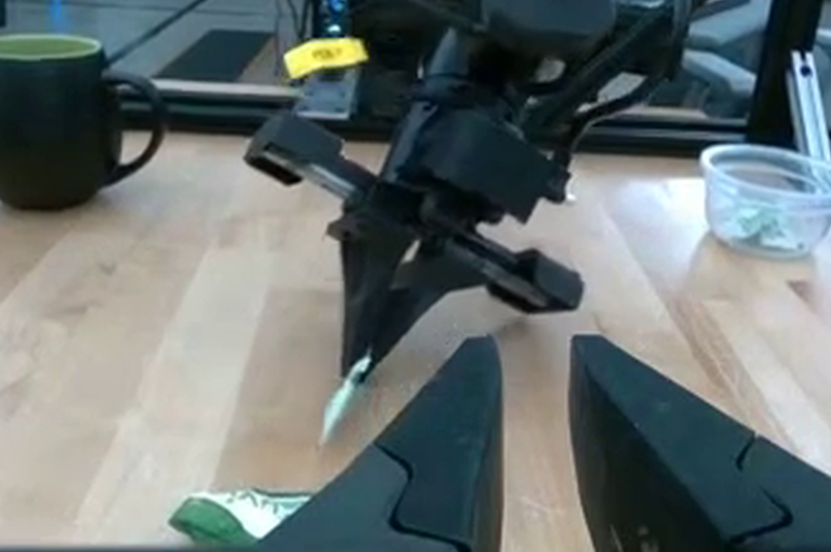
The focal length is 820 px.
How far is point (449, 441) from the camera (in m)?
0.075
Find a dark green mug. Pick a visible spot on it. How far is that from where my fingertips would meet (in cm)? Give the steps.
Where the fingertips would meet: pixel (528, 361), depth ≈ 11.0 cm
Dark green mug: pixel (36, 82), depth ≈ 51.6 cm
Forward = object depth - fingertip depth = 51.6 - 11.0 = 40.6 cm
Right of the fingertips ≈ -27.3 cm
Down from the fingertips ≈ -10.5 cm
Distance = √(forward² + right² + down²) = √(40.6² + (-27.3)² + (-10.5)²) = 50.0 cm
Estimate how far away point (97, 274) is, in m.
0.479
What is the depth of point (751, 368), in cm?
43.9
